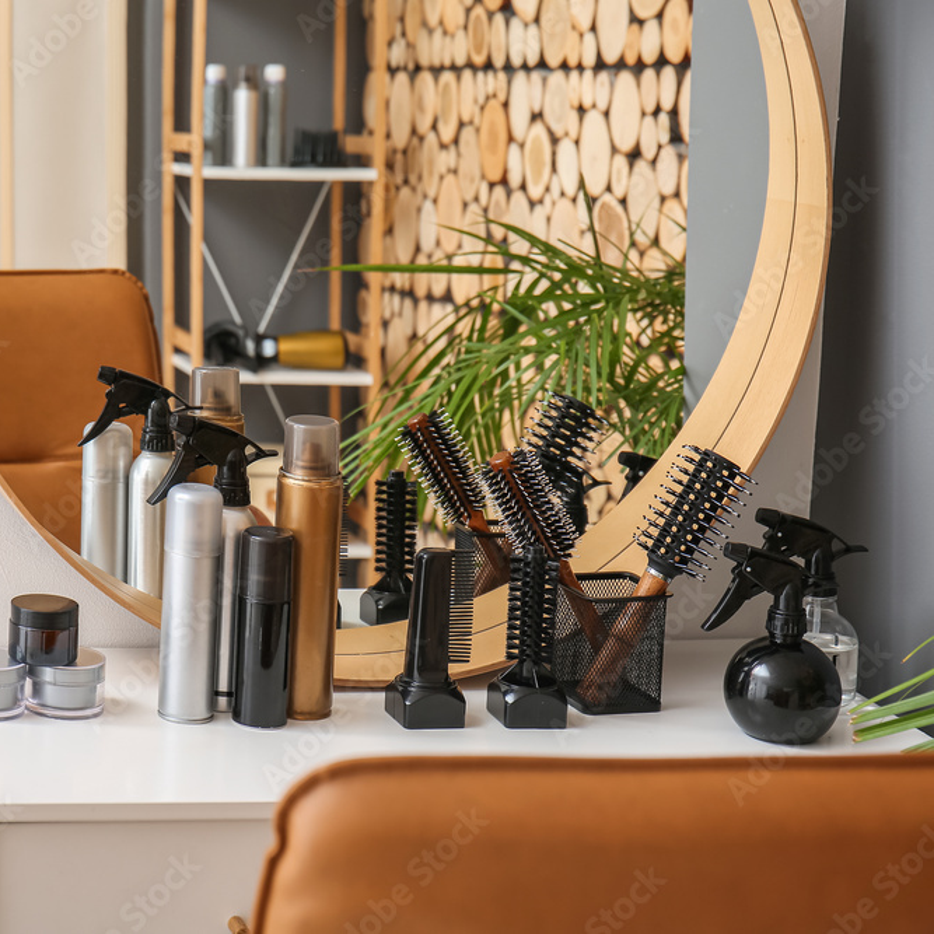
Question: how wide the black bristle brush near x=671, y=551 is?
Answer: About 0.07 m.

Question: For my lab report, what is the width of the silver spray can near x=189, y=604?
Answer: About 0.04 m.

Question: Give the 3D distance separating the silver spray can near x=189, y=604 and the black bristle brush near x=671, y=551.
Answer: About 0.41 m.

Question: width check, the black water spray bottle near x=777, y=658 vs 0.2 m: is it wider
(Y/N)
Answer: N.

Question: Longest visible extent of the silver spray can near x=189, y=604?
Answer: About 0.18 m.

